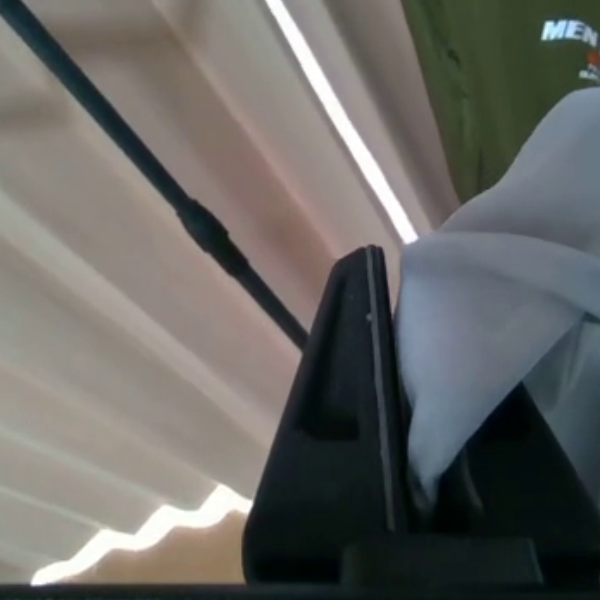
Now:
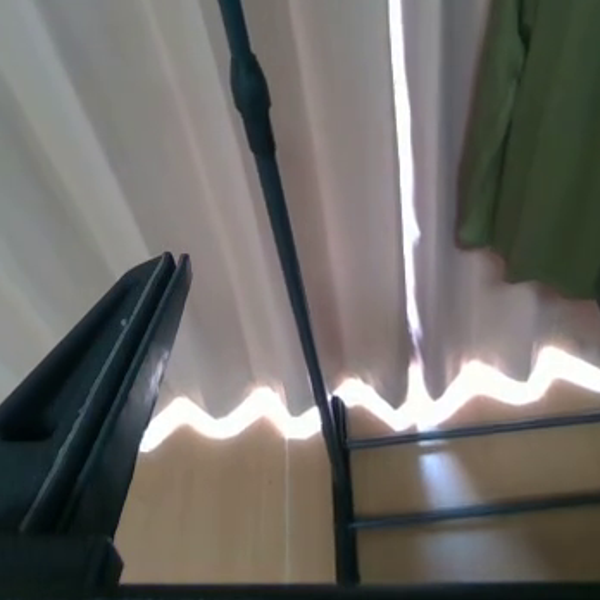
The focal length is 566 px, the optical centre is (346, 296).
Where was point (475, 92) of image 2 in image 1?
[432, 118]
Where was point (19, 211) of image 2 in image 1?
[80, 349]
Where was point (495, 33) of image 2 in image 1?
[426, 64]
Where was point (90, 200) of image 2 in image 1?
[132, 324]
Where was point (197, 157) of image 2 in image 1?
[205, 259]
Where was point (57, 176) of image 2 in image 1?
[98, 313]
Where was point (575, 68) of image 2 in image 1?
[508, 80]
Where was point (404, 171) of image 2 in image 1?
[394, 210]
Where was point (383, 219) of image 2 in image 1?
[394, 256]
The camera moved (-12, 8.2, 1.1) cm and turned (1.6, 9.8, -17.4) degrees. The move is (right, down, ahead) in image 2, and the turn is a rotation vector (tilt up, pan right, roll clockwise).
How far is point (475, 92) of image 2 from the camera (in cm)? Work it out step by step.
Same point in image 1: (432, 118)
Lens distortion: small
Without the rotation = (432, 118) rotated by (-1.6, -9.8, 17.4) degrees = (381, 157)
Disparity in x = 381 - 475 = -94 px
Pixels from centre = 381 - 346 = 35 px
Depth = (focal length * move right - pixels from centre * move ahead) / disparity = (566 * (-12) - 35 * 1.1) / (-94) = (-6792 - 38.5) / (-94) = -6830.5 / (-94) = 72.7 cm
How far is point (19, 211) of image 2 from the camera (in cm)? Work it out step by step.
Same point in image 1: (80, 349)
Lens distortion: small
Without the rotation = (80, 349) rotated by (-1.6, -9.8, 17.4) degrees = (-56, 265)
Disparity in x = -56 - 19 = -75 px
Pixels from centre = -56 - 346 = -402 px
Depth = (focal length * move right - pixels from centre * move ahead) / disparity = (566 * (-12) - (-402) * 1.1) / (-75) = (-6792 - (-442.2)) / (-75) = -6349.8 / (-75) = 84.7 cm
